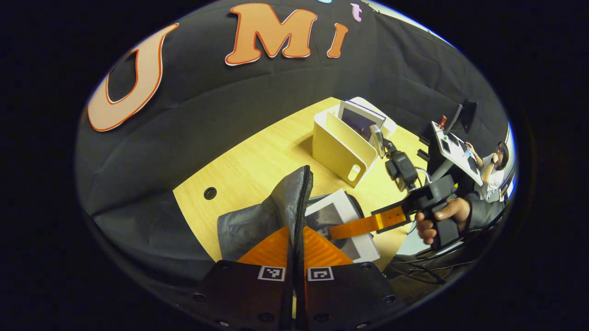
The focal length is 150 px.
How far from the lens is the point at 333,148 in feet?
1.537

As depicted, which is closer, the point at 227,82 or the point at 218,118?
the point at 227,82

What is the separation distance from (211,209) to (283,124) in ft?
1.917

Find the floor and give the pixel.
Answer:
[423, 257]

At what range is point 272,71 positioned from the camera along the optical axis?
17.49 inches

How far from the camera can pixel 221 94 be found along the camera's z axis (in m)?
0.388

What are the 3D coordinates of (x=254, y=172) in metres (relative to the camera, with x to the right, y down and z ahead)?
(-0.153, 0.011, 0.558)

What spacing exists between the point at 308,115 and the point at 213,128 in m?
0.550

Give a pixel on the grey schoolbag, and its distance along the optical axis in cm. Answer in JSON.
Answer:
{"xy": [248, 220], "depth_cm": 38.8}

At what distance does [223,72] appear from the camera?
0.322 metres

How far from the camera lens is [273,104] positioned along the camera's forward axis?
0.618m

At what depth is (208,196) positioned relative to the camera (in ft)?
1.591

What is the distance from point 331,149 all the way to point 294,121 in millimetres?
384

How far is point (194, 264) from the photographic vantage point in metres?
0.376

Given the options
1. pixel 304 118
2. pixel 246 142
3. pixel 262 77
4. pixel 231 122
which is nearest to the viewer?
pixel 262 77

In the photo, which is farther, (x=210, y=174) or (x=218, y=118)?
(x=210, y=174)

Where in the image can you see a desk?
(461, 162)

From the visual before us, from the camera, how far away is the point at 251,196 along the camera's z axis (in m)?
0.492

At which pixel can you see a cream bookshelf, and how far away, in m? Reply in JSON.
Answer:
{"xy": [340, 145], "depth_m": 0.429}

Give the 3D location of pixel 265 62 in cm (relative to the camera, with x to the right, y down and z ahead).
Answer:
(-10.1, -43.4, 38.6)

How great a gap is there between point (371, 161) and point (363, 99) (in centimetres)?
38.7
